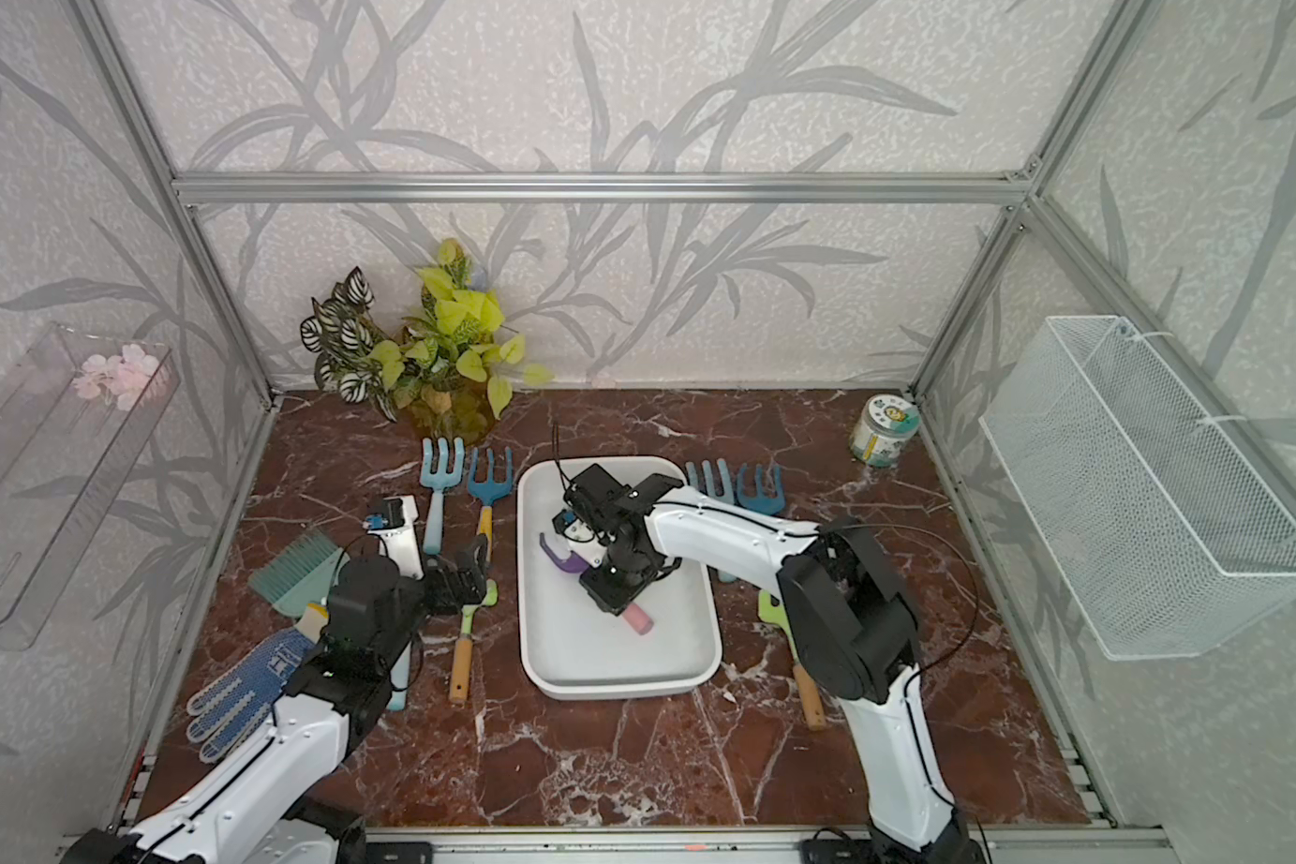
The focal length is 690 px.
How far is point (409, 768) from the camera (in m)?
0.827
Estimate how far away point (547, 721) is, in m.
0.866
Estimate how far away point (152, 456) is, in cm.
95.2
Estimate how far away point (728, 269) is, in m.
1.097
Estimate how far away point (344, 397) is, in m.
1.003
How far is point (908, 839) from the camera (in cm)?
63.3
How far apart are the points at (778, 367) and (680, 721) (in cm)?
66.9
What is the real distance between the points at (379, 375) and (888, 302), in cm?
82.7
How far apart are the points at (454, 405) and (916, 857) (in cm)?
81.0
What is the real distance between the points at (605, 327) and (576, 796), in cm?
72.1
